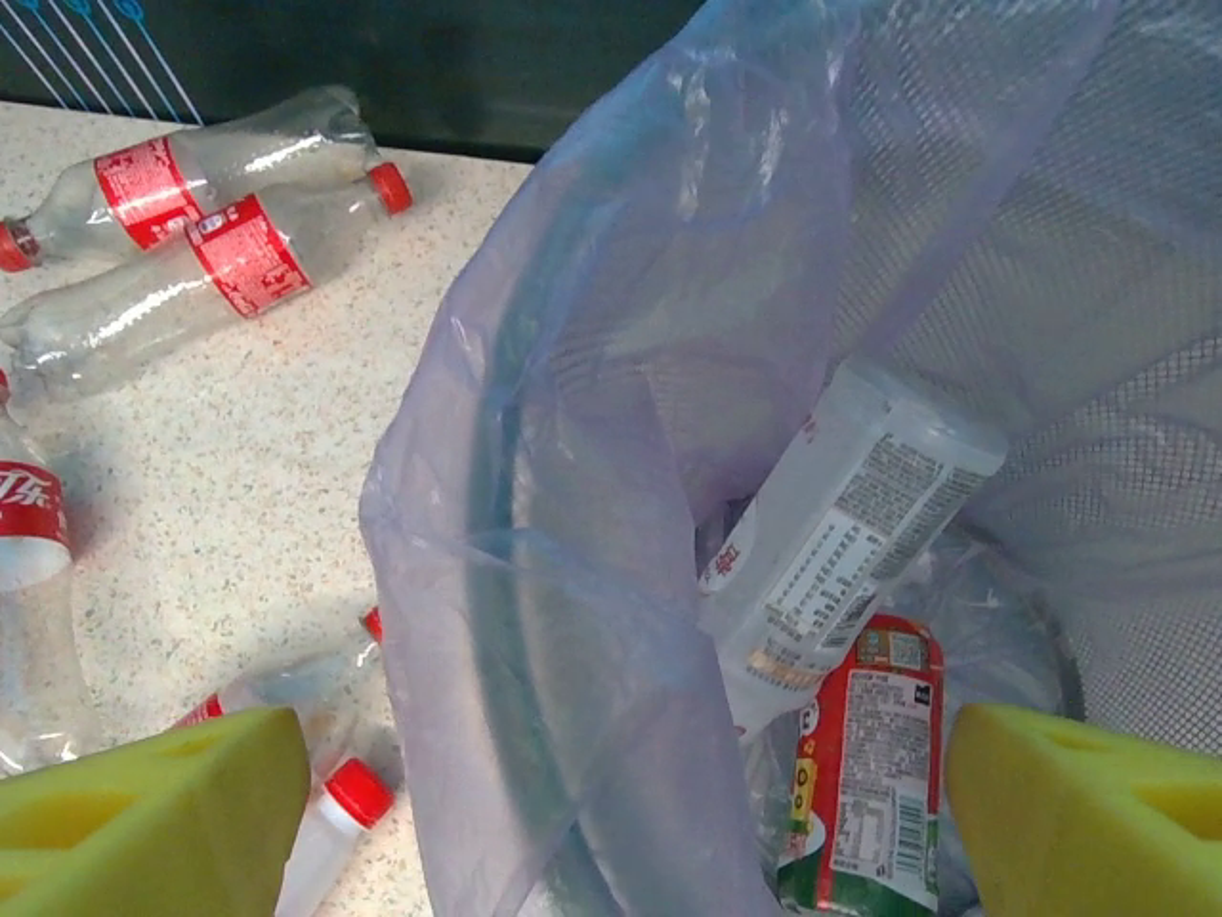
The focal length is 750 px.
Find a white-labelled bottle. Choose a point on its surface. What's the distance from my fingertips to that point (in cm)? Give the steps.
Where the fingertips would meet: at (624, 743), depth ~ 9.3 cm
White-labelled bottle: at (850, 516), depth ~ 26.6 cm
Forward = object depth - fingertip depth = 26.6 - 9.3 = 17.3 cm
Right of the fingertips ~ 8.3 cm
Down from the fingertips ~ -1.7 cm
Straight-line distance = sqrt(forward**2 + right**2 + down**2) = sqrt(17.3**2 + 8.3**2 + (-1.7)**2) = 19.3 cm
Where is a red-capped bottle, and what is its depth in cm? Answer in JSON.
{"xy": [344, 803], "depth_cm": 33.6}
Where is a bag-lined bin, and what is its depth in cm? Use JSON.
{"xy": [573, 478], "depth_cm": 12.7}
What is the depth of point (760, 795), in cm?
34.5
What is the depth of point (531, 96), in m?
0.471
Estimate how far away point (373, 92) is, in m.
0.490
